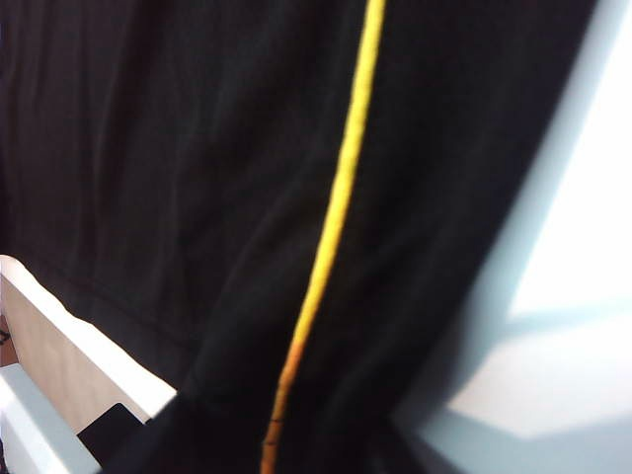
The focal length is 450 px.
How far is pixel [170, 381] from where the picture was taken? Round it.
0.18 meters
